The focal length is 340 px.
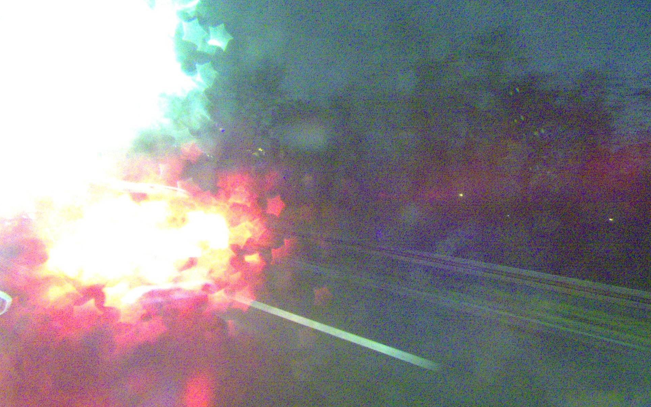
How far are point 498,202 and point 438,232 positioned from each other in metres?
2.61

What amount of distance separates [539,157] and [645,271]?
18.8 ft

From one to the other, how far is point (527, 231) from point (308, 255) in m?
11.4

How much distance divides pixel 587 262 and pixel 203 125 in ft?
49.1

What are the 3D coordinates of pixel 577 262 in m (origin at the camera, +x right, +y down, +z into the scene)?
(9.91, 2.24, 13.11)

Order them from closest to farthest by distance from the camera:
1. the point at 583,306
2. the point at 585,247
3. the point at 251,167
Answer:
the point at 583,306, the point at 585,247, the point at 251,167

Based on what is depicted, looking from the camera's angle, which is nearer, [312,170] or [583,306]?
[583,306]

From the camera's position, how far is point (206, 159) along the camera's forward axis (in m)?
13.0

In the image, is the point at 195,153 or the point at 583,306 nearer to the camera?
the point at 583,306

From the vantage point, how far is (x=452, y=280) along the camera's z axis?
29.1 feet

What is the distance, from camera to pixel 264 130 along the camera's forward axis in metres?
30.6

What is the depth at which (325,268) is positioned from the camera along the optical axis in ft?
27.8

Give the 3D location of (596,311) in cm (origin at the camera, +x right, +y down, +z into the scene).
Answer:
(586, 226, 718)

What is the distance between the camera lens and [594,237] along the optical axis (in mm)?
12348

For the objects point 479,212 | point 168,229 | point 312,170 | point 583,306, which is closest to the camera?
point 168,229

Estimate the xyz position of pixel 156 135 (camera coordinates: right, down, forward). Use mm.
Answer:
(-7634, -2951, 15227)

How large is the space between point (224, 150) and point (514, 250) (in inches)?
454

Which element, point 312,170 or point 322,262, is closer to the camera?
point 322,262

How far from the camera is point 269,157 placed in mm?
29209

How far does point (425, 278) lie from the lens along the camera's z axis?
27.6ft

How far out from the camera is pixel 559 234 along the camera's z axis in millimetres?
12760

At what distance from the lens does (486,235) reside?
14.1 meters

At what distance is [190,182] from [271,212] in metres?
14.7
